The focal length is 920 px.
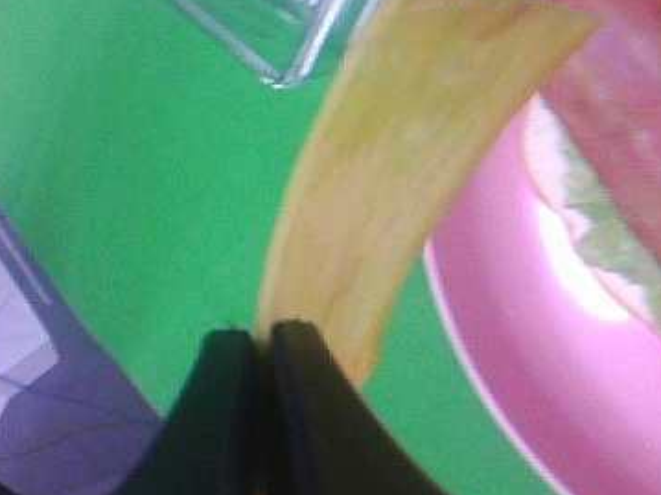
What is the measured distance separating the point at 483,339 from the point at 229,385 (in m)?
0.212

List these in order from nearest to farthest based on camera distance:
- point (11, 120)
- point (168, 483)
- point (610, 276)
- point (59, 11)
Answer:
point (168, 483) < point (610, 276) < point (59, 11) < point (11, 120)

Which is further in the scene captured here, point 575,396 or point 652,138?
point 575,396

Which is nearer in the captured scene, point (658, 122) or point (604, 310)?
point (658, 122)

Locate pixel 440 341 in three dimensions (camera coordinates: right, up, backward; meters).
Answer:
(0.040, -0.034, -0.347)

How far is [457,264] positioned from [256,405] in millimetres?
210

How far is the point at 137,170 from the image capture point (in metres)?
0.448

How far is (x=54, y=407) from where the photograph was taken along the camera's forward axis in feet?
3.527

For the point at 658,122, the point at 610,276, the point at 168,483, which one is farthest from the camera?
the point at 610,276

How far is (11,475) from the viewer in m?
1.111

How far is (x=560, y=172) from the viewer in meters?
0.287

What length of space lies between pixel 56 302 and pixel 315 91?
731 mm

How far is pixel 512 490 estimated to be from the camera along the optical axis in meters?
0.335

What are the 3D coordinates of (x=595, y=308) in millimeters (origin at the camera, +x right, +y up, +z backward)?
(83, -18, -304)

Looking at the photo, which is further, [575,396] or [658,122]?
[575,396]

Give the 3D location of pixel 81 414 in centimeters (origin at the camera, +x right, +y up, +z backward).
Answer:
(-30.1, -20.2, -111.9)

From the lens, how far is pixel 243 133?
1.311 ft

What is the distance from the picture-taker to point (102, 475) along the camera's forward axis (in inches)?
48.53

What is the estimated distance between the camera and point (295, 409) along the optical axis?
9.6 cm

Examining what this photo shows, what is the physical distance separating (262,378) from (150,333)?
14.10 inches

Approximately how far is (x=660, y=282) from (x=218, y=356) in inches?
7.63

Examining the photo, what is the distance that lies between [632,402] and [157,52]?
0.850 feet

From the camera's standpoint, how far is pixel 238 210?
405 millimetres
